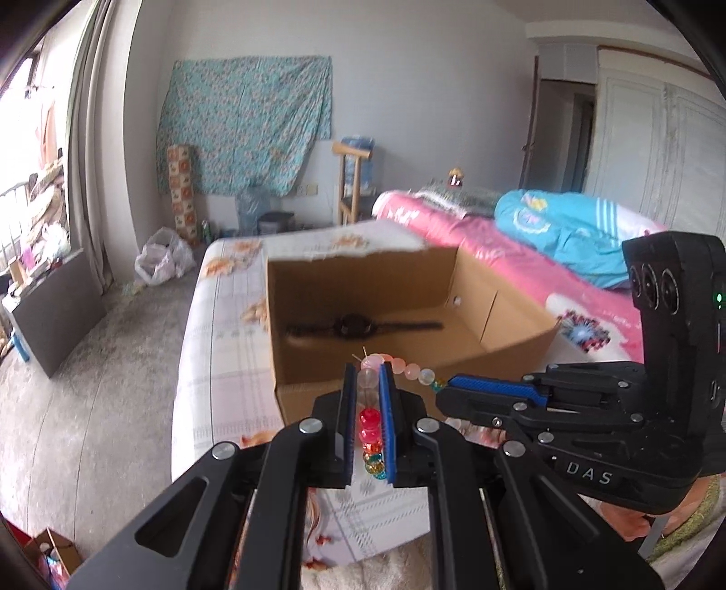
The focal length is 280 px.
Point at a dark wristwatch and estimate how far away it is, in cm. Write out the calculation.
Position in the image: (353, 328)
Edges: (294, 325), (441, 329)
Apparent size = sqrt((441 - 294)**2 + (329 - 325)**2) = 147 px
Real size ~ 21.2 cm
Depth = focal length * real size / apparent size = 280 * 21.2 / 147 = 40.4 cm
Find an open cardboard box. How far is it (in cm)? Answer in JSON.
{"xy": [498, 358], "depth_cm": 22.4}
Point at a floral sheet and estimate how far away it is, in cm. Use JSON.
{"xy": [218, 363], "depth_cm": 31.0}
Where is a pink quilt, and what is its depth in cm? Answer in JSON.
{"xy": [489, 254], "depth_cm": 60.0}
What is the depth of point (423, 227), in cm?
78.6
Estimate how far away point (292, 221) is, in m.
1.78
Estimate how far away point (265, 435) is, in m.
0.24
